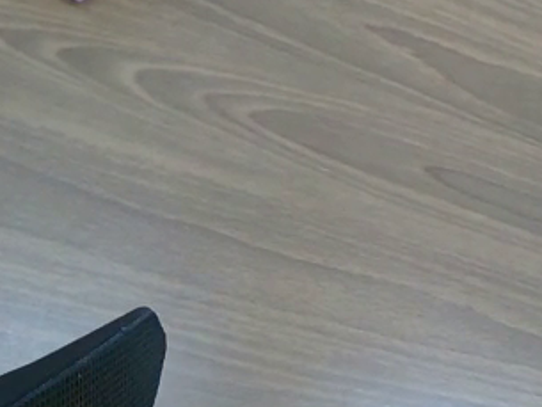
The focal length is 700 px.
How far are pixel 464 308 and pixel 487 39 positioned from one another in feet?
0.54

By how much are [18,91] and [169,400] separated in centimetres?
15.5

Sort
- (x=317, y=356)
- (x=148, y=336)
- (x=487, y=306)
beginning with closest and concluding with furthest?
(x=148, y=336) < (x=317, y=356) < (x=487, y=306)

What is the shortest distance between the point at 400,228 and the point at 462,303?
49 millimetres

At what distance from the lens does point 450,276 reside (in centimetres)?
34.5

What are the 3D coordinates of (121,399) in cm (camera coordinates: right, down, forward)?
(-2.7, 3.6, 13.2)

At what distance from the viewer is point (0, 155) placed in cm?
32.6

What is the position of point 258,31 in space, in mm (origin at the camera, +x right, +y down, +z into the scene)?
(-5, -89, 373)

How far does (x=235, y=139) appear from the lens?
349 millimetres

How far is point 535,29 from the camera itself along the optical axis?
0.41m

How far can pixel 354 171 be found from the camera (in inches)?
13.98

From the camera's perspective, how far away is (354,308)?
330 millimetres

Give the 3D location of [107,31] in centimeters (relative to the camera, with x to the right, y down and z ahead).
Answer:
(-7.7, -8.3, 35.7)

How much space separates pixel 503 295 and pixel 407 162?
0.282 ft

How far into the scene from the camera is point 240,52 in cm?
36.7

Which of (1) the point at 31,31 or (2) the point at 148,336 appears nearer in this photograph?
(2) the point at 148,336

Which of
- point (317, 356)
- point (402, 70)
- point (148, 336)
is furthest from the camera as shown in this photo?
point (402, 70)

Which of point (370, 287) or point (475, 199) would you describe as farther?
point (475, 199)

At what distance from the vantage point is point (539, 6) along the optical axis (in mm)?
419

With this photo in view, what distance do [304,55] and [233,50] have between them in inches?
1.46

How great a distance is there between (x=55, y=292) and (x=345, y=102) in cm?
16.9

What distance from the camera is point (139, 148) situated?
0.34 meters

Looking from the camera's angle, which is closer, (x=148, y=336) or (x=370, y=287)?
(x=148, y=336)
